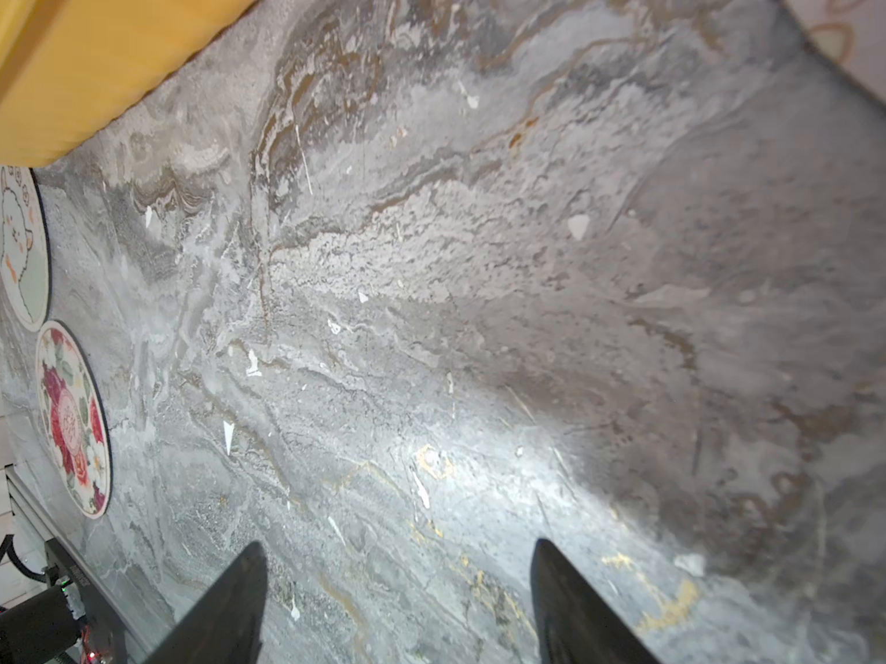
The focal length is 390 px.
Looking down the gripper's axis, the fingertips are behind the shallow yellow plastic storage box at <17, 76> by 12.5cm.
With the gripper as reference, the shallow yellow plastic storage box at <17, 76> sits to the left.
